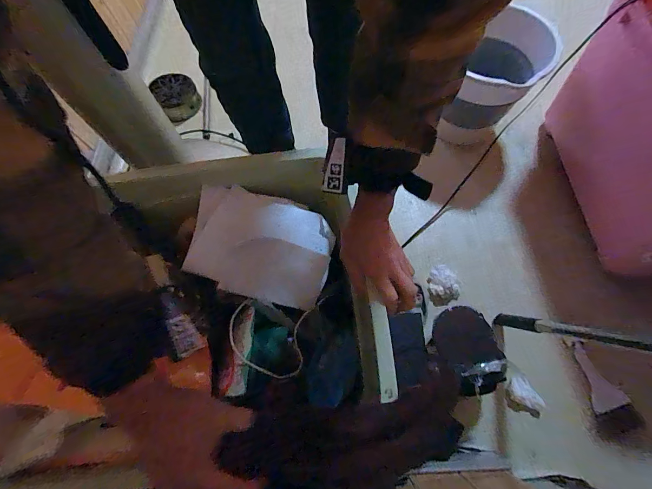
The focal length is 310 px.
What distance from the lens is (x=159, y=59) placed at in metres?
1.180

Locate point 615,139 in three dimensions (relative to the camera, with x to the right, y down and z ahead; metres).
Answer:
(0.658, -0.238, 0.717)

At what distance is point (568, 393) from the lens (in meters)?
0.634

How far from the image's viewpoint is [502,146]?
2.925 feet

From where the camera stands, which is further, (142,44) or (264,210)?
(142,44)

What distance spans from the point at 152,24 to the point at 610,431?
1.724m

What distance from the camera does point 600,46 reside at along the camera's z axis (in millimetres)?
795

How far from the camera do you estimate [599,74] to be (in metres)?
0.791

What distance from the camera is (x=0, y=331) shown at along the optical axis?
0.425 m

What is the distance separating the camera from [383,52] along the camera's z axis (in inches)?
10.09

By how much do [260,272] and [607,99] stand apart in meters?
0.907

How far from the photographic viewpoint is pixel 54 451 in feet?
1.242

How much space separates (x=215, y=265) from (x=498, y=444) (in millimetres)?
618

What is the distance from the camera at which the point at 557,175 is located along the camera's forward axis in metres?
0.884

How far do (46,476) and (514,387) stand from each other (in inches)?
30.49

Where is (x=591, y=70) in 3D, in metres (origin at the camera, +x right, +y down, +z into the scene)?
(0.688, -0.452, 0.817)

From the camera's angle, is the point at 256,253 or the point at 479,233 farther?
the point at 479,233

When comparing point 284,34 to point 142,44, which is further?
point 142,44

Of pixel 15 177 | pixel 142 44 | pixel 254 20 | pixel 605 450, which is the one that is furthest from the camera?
pixel 142 44

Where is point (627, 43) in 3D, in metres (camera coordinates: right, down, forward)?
(0.688, -0.458, 0.719)

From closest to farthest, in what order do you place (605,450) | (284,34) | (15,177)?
(15,177)
(284,34)
(605,450)

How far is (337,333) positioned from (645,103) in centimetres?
78.1

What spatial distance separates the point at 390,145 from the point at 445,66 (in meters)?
0.077
